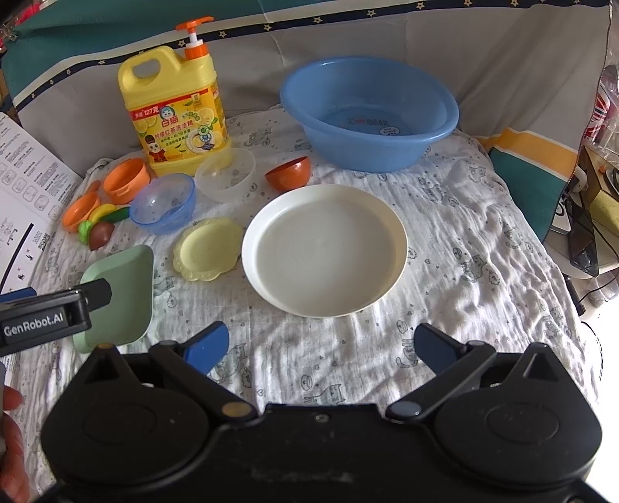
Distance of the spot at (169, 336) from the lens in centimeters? 28 centimetres
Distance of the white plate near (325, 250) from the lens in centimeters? 34 centimetres
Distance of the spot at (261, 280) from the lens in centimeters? 32 centimetres
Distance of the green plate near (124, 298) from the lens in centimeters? 30 centimetres
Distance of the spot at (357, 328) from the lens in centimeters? 28 centimetres
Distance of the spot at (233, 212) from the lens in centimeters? 38 centimetres
